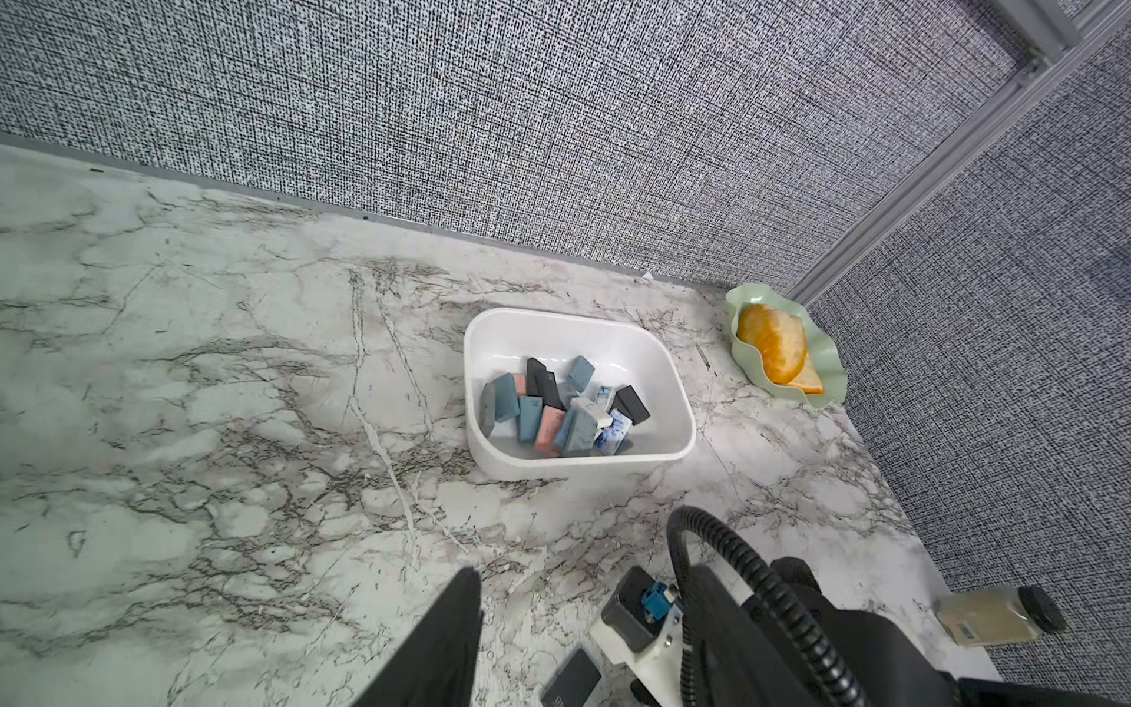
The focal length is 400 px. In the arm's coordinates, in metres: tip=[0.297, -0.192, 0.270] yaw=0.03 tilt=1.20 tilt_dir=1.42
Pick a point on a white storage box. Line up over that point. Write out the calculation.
White storage box: at (508, 334)
Where the gripper would land: (425, 666)
Offset right in the image ≈ 0.019 m
Offset up in the image ≈ 0.270 m
Image right, in the arm's axes = (cos(yaw), sin(yaw)) = (cos(0.03), sin(0.03)) = (1.000, 0.030)
Image up, in the arm's axes = (-sin(yaw), cos(yaw)) = (-0.030, 1.000)
Move = offset right × image right + offset up × image up = 0.019 × (1.000, 0.030) + 0.270 × (-0.030, 1.000) = (0.011, 0.271) m
Goal = tip + move = (0.297, -0.192) + (0.011, 0.271) = (0.308, 0.079) m
Distance to move = √(0.011² + 0.271²) = 0.271 m
Lined up to begin with (within 0.02 m)? 0.271 ≥ 0.02, so no
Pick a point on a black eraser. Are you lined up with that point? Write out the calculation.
Black eraser: at (579, 668)
Where the gripper would land: (425, 666)
Offset right in the image ≈ 0.116 m
Offset up in the image ≈ 0.002 m
Image right, in the arm's axes = (cos(yaw), sin(yaw)) = (cos(0.03), sin(0.03)) = (1.000, 0.030)
Image up, in the arm's axes = (-sin(yaw), cos(yaw)) = (-0.030, 1.000)
Move = offset right × image right + offset up × image up = 0.116 × (1.000, 0.030) + 0.002 × (-0.030, 1.000) = (0.116, 0.005) m
Goal = tip + move = (0.297, -0.192) + (0.116, 0.005) = (0.413, -0.187) m
Distance to move = √(0.116² + 0.005²) = 0.116 m
Lined up (within 0.02 m)? 0.116 ≥ 0.02, so no
